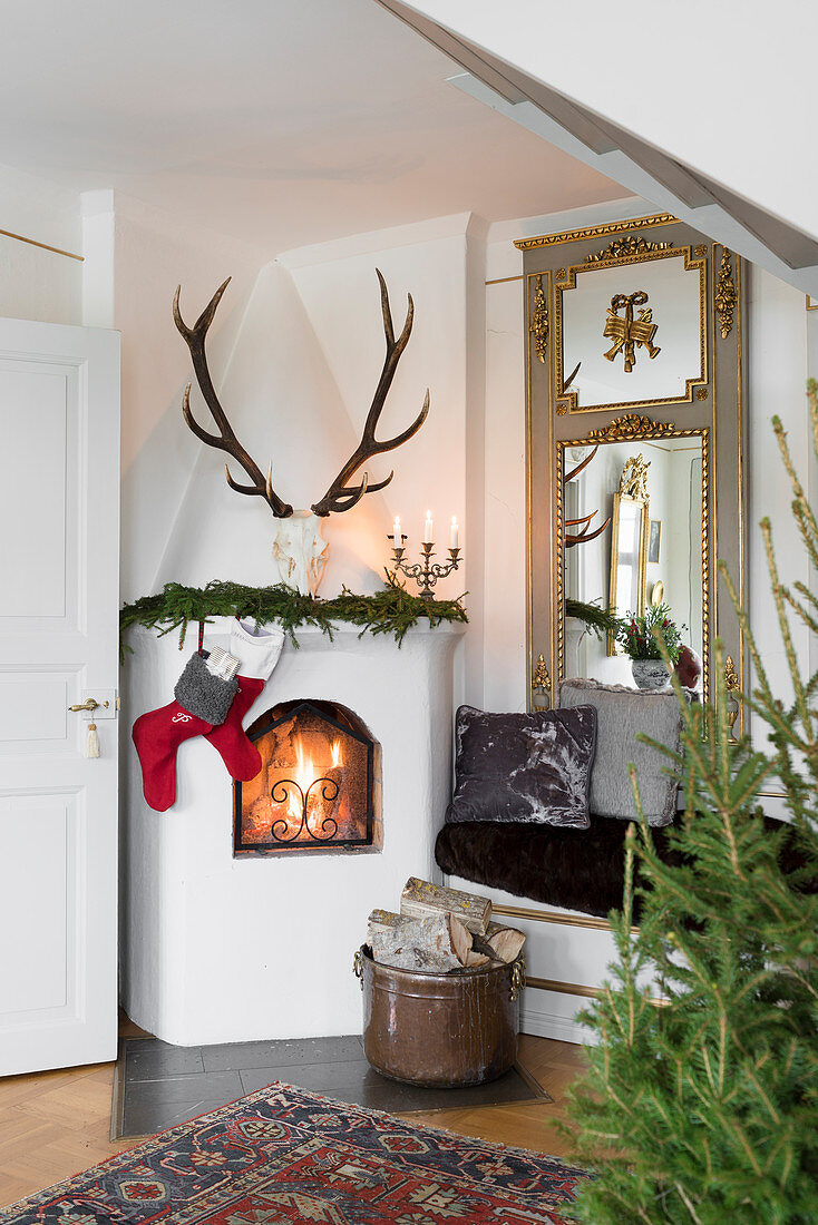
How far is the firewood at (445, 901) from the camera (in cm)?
344.3
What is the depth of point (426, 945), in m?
3.270
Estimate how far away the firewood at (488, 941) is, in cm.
341.4
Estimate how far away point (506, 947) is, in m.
3.438
